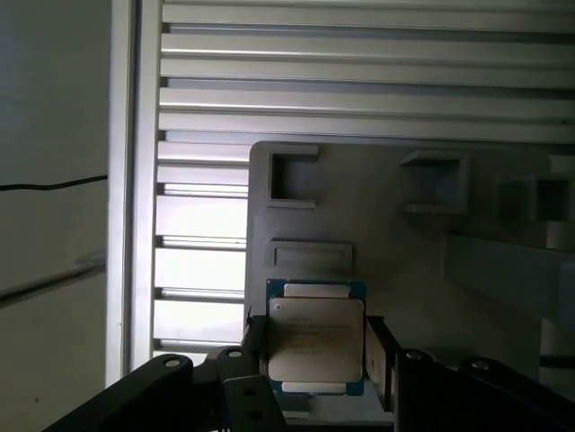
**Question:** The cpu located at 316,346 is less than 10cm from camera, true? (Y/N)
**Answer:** N

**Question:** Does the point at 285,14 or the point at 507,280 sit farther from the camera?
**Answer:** point at 285,14

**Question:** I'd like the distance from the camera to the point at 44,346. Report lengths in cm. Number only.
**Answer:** 112.5

